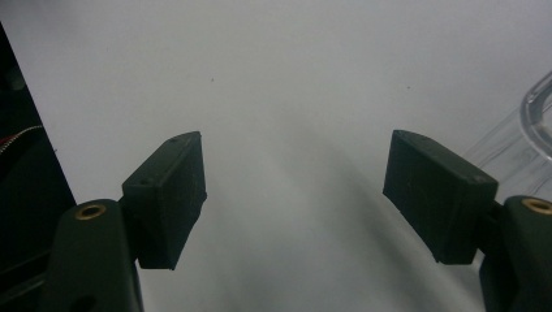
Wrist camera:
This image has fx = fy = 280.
The spot at (x=253, y=260) has a depth from the camera of one hundred thirty-six millimetres.
The spot at (x=133, y=143) has a depth from the camera of one hundred seventy-six millimetres.
The spot at (x=156, y=103) has a depth from the camera of one hundred eighty-one millimetres.
The spot at (x=110, y=212) has a depth from the camera of sixty-eight millimetres.
The spot at (x=31, y=185) has a depth from the camera of one hundred eighty millimetres.
The spot at (x=318, y=105) has a depth from the camera of one hundred fifty-three millimetres.
From the lens, the spot at (x=331, y=226) is about one hundred thirty-two millimetres away.
